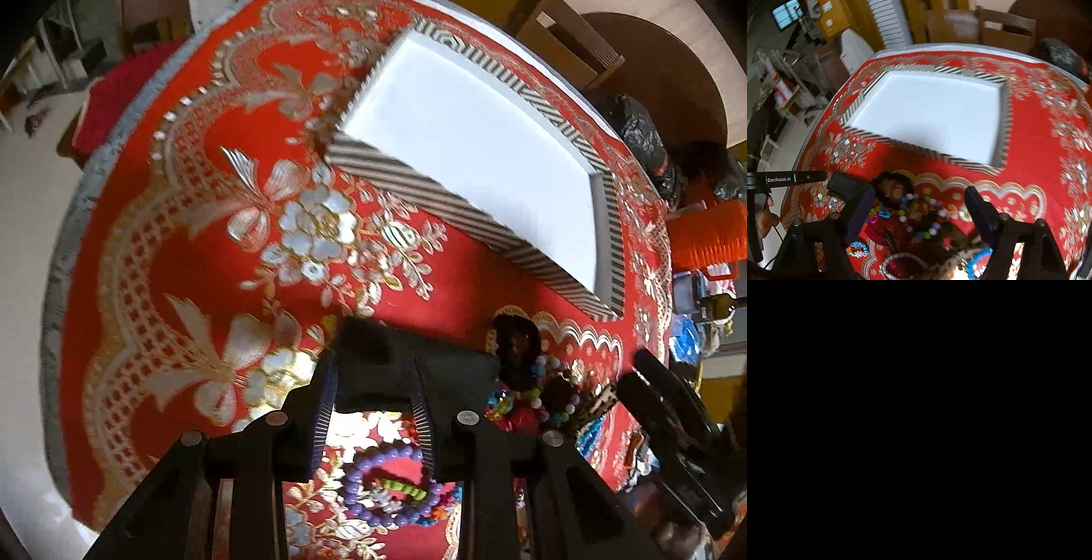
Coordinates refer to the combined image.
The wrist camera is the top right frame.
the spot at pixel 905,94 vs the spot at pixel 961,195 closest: the spot at pixel 961,195
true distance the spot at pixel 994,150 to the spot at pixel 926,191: 13 cm
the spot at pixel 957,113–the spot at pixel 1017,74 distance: 28 cm
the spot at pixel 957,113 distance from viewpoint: 27 cm
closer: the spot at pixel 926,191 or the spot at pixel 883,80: the spot at pixel 926,191
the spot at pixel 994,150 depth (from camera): 22 cm
